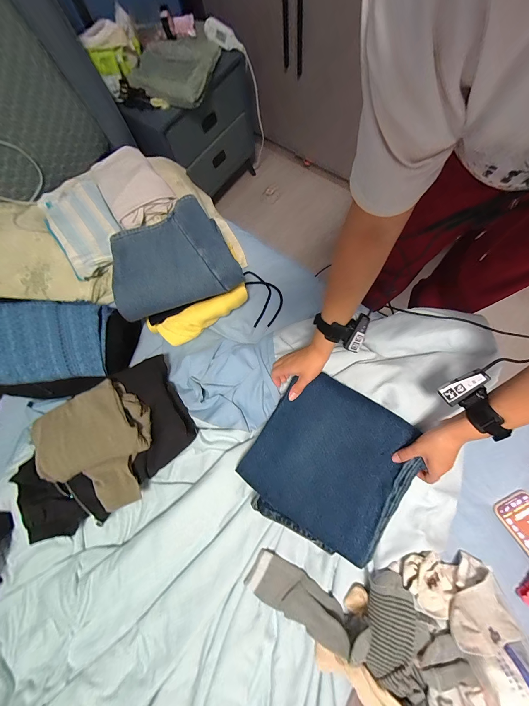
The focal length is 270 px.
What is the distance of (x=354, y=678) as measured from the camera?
0.44 m

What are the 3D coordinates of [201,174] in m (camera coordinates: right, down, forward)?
(-0.255, -0.748, 1.153)

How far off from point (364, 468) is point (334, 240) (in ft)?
3.20

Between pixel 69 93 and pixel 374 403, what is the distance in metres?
1.14

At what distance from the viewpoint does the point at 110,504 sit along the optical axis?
0.55m

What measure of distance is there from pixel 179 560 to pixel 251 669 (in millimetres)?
220

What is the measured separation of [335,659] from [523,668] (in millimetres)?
284

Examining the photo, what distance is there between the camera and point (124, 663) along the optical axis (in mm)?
529

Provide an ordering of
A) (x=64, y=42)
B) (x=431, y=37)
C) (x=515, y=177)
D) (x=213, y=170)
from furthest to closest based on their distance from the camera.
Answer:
(x=213, y=170)
(x=64, y=42)
(x=515, y=177)
(x=431, y=37)

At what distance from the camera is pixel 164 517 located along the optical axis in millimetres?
563

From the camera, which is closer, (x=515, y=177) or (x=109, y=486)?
(x=515, y=177)

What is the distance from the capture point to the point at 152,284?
1.799ft

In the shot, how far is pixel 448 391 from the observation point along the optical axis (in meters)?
0.42

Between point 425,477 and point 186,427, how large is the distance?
466 mm

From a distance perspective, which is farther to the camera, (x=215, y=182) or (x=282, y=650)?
(x=215, y=182)

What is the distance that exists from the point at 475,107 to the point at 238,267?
0.45 metres

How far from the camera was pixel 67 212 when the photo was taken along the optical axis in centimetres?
71.4

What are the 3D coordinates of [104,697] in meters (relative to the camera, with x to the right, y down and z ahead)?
(-0.277, 0.608, 0.516)

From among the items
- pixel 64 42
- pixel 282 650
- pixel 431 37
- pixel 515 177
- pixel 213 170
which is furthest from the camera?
pixel 213 170

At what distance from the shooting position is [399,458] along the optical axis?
47.8 centimetres

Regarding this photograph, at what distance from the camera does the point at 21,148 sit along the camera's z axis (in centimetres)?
73.9

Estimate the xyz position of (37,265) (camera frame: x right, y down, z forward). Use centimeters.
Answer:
(-55.8, -22.0, 71.8)

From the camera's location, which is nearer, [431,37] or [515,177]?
[431,37]
